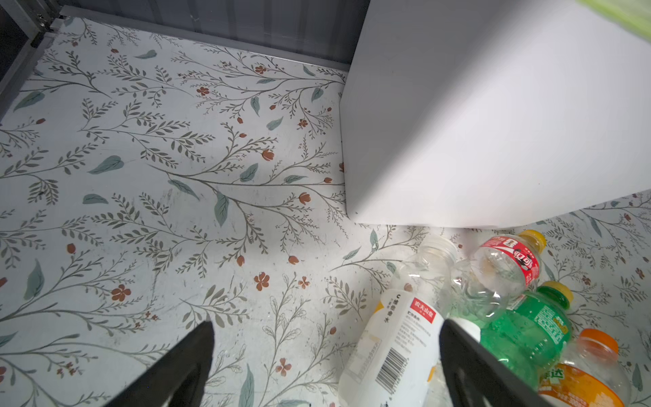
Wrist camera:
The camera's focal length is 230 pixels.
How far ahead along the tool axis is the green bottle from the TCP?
about 8.6 cm
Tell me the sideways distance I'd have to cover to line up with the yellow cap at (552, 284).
right by 28.2 cm
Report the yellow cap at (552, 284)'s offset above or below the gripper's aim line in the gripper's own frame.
down by 12.1 cm
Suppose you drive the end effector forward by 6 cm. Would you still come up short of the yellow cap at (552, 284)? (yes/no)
yes
